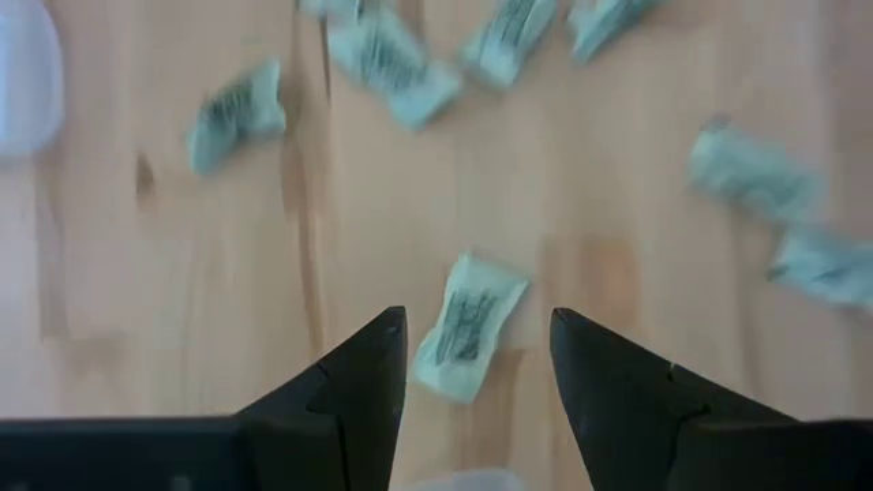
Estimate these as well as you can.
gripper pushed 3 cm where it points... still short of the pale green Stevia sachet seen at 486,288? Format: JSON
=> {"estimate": true}
